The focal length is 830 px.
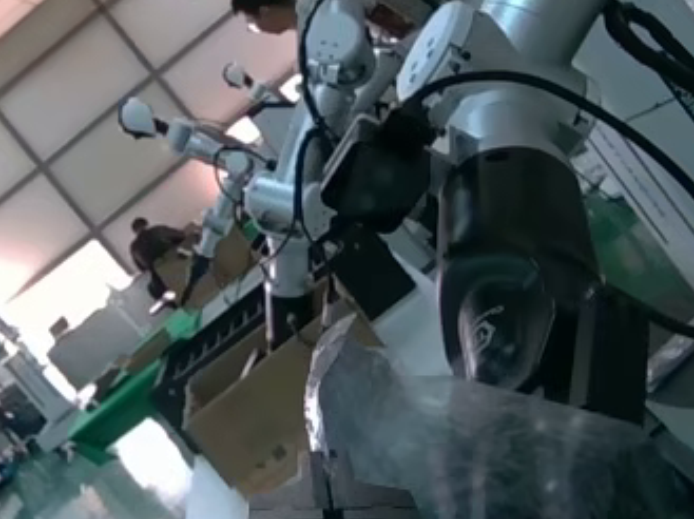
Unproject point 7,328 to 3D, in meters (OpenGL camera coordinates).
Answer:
(-2.515, -0.512, -5.997)

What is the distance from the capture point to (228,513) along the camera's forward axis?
1270mm

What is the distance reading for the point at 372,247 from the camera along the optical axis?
1.618 meters

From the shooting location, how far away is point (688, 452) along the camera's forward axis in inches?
19.46

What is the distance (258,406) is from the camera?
1.223m

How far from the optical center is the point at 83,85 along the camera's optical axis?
669.1cm

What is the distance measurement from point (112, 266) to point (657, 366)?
225.22 inches

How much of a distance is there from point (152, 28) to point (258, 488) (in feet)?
20.029

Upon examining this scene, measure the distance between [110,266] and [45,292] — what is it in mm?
592

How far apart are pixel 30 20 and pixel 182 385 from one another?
5.969 metres

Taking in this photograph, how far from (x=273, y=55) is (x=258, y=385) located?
19.369ft

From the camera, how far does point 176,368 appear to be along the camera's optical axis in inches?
67.37

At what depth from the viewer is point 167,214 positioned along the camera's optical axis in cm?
686.4

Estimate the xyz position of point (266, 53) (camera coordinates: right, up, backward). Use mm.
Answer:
(-672, 1724, -6789)

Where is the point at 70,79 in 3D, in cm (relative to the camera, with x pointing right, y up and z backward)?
(-232.6, 151.2, -667.9)

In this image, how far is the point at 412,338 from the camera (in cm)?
143.0

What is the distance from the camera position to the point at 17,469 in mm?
6363
